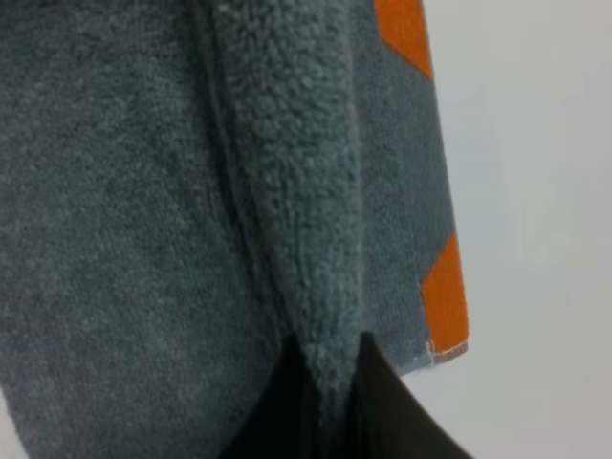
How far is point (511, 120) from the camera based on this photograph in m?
0.234

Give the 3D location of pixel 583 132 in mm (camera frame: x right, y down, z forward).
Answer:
(115, -41, 245)

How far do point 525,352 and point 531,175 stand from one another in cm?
7.9

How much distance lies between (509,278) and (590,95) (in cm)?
8.2

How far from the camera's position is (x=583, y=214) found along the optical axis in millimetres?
255

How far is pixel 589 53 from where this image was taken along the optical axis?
234mm

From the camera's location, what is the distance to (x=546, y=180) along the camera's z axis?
246 millimetres

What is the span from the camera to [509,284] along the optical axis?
25.2cm

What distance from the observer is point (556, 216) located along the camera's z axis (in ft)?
0.823

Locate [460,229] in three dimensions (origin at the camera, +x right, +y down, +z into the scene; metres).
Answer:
(0.062, 0.000, 0.238)

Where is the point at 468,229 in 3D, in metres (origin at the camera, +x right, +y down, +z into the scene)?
(0.066, -0.001, 0.240)

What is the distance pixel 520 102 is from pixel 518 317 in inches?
3.63

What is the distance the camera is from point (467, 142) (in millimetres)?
231

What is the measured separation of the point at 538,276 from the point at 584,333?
39mm

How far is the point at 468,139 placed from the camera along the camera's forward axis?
230 mm

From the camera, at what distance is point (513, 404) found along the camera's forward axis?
26.5 cm

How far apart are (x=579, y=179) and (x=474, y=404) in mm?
107

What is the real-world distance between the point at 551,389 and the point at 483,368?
0.039m
